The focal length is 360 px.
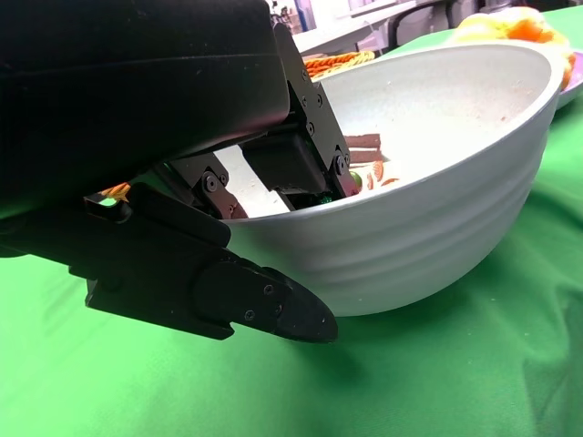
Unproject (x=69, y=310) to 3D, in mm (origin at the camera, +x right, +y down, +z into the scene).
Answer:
(-187, 75, 290)

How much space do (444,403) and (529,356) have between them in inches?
1.62

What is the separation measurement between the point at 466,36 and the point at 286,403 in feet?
1.024

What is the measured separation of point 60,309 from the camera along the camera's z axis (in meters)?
0.297

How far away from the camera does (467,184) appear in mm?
110

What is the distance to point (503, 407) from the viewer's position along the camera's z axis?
134 millimetres

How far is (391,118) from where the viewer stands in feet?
0.841

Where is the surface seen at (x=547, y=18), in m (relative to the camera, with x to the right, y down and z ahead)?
(0.392, -0.315, 0.556)

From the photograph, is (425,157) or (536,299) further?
(425,157)

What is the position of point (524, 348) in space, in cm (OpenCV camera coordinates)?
(9.5, 5.4, 14.9)

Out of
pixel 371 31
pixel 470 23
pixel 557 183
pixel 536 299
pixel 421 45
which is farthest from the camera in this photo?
pixel 371 31

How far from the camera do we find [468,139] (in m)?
0.211

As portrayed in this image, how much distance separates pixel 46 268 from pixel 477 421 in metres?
0.416

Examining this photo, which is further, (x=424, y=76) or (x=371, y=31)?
(x=371, y=31)

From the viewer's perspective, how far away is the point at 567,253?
179 millimetres

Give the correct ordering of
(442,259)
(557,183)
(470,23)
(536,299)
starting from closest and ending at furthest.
(442,259), (536,299), (557,183), (470,23)

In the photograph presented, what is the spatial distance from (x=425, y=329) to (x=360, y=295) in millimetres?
53

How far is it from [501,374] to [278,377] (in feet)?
0.325

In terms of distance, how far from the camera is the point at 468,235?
0.423 ft

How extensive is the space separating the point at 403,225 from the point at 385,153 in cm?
15.8

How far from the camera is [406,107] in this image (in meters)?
0.251

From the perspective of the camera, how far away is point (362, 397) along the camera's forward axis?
15.4 cm

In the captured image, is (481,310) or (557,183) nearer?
(481,310)
